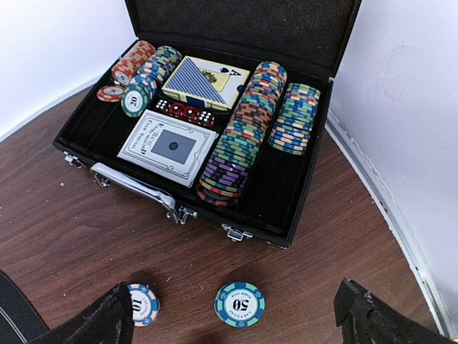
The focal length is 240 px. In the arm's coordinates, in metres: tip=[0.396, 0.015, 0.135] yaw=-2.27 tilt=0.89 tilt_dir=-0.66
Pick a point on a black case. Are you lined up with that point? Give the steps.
Black case: pixel (303, 35)
Going straight down, the gripper lands at: (243, 293)
Error right in the image ≈ 0.078 m
Error up in the image ≈ 0.254 m
Image right, in the arm's axes = (cos(yaw), sin(yaw)) = (cos(-2.27), sin(-2.27)) = (-0.644, -0.765)
Image up, in the arm's axes = (-sin(yaw), cos(yaw)) = (0.765, -0.644)
Move = error right * image right + error up * image up = 0.078 * (-0.644, -0.765) + 0.254 * (0.765, -0.644) = (0.144, -0.223) m
Target = tip + move = (0.396, 0.015) + (0.144, -0.223) = (0.540, -0.208) m
Length of the move = sqrt(0.144^2 + (-0.223)^2) = 0.265 m
Lined up (within 0.02 m)? 0.265 >= 0.02, so no
